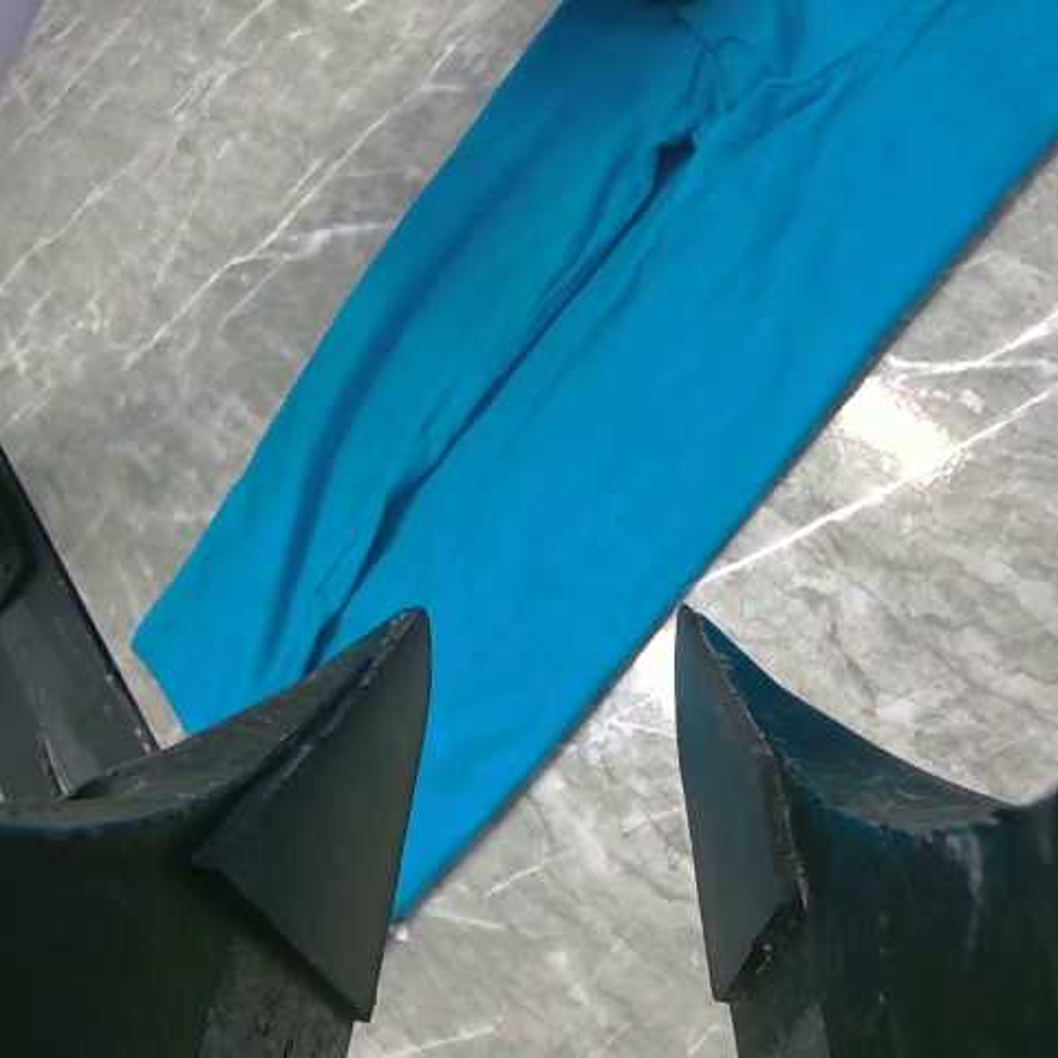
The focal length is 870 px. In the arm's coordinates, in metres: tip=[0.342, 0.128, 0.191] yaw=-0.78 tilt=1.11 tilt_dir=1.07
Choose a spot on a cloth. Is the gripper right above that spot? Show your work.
Cloth: pixel (686, 221)
Going straight down, the gripper lands at: (816, 652)
Error right in the picture ≈ -0.039 m
Error up in the picture ≈ 0.166 m
Picture right, in the arm's axes = (cos(yaw), sin(yaw)) = (cos(-0.78), sin(-0.78)) = (0.711, -0.703)
Picture up, in the arm's axes = (-sin(yaw), cos(yaw)) = (0.703, 0.711)
Move = error right * picture right + error up * picture up = -0.039 * (0.711, -0.703) + 0.166 * (0.703, 0.711) = (0.089, 0.145) m
Goal = tip + move = (0.342, 0.128) + (0.089, 0.145) = (0.431, 0.273) m
Distance to move = sqrt(0.089^2 + 0.145^2) = 0.170 m
Lined up (within 0.02 m)? 0.170 >= 0.02, so no
